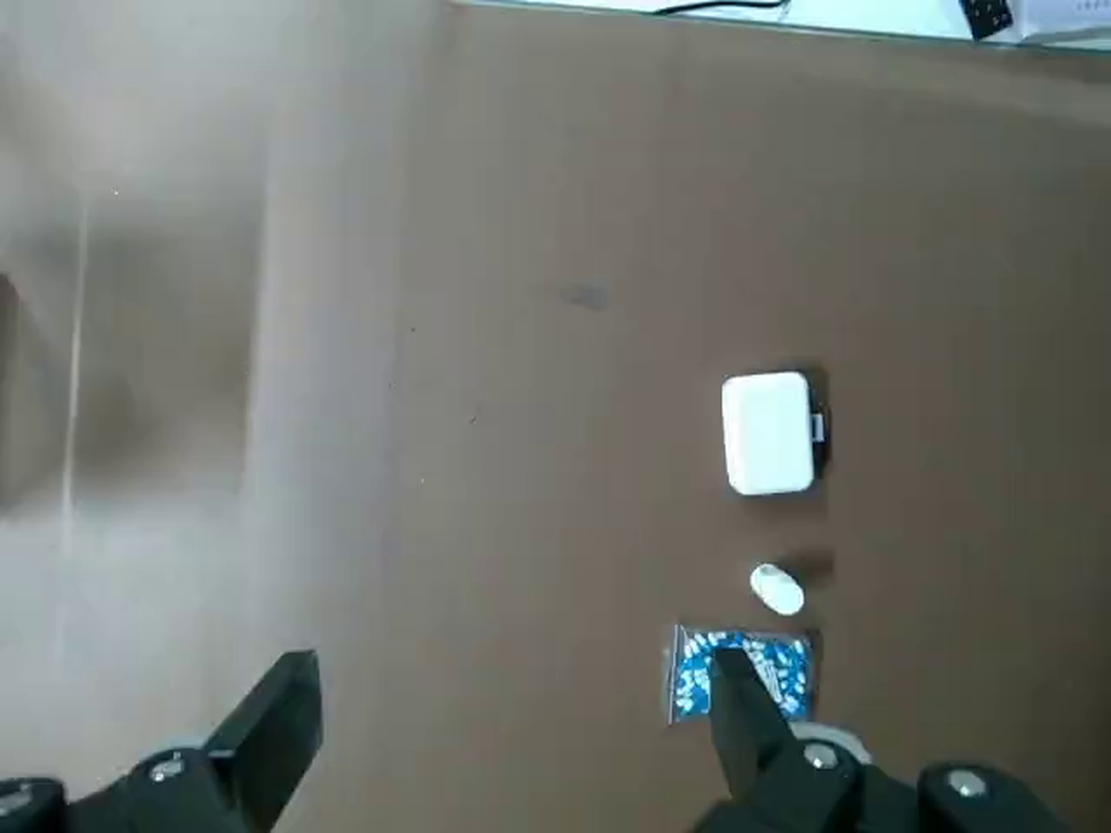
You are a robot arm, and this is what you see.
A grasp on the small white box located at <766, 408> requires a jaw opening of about 8cm.
